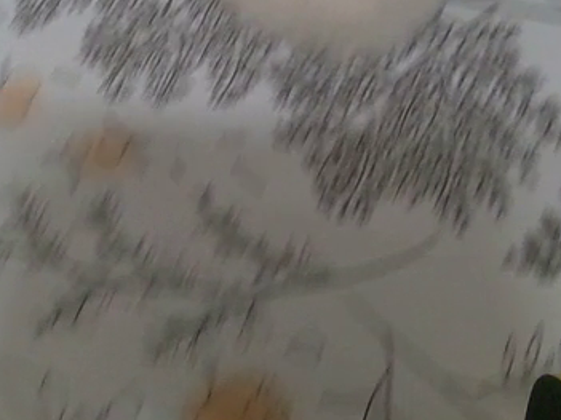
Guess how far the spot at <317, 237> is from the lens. approx. 135 mm
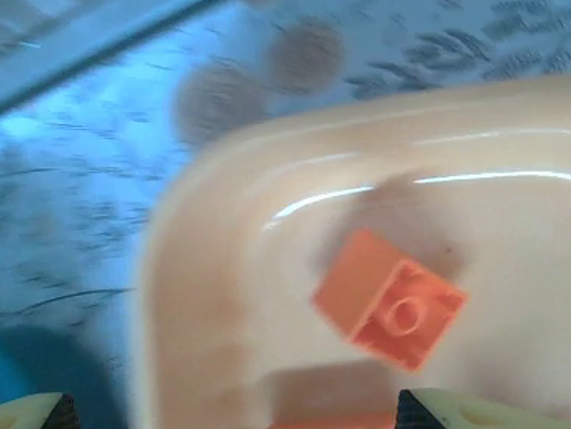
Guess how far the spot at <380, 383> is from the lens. approx. 215 mm
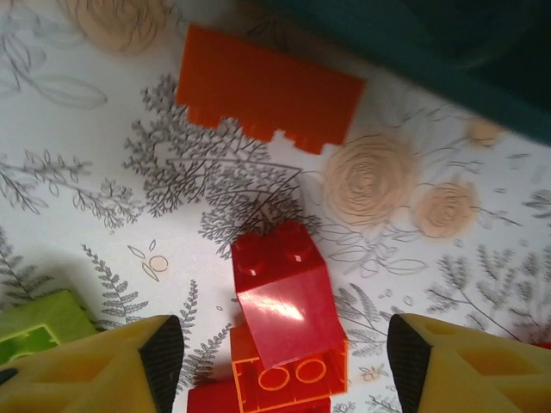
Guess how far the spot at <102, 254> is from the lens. approx. 129 mm
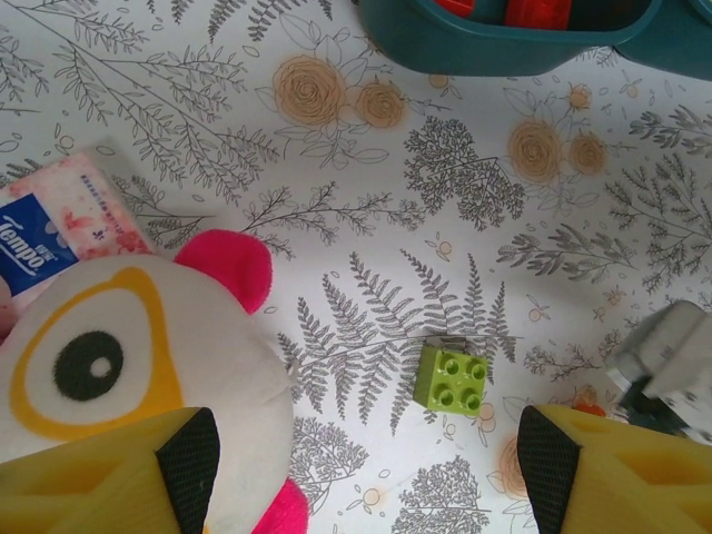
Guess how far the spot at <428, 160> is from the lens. approx. 255 mm
